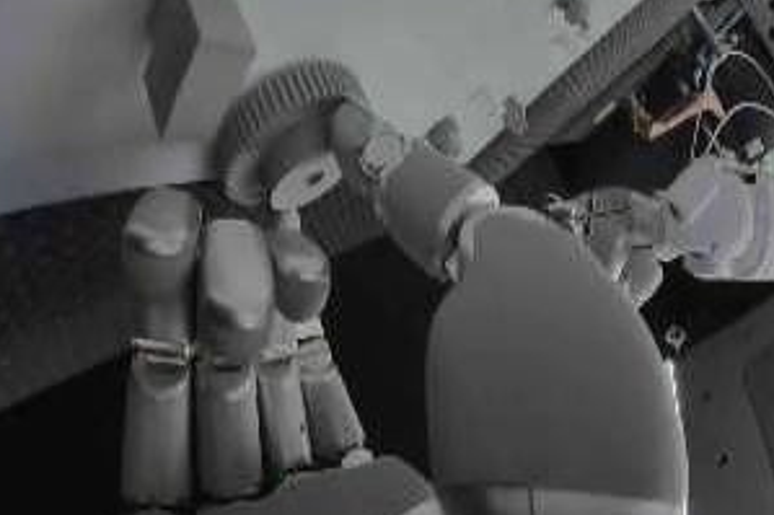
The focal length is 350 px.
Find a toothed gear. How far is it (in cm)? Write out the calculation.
Position in the image: (293, 94)
Endpoints: (220, 178), (341, 65)
Span in pixels = √((341 − 220)² + (178 − 65)²) = 166 px
Physical span ≈ 5.2 cm
Depth = focal length × physical span / span in pixels = 350 × 5.2 / 166 = 11.0 cm
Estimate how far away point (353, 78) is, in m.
0.121
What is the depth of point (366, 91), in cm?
14.4
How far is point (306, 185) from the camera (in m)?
0.127
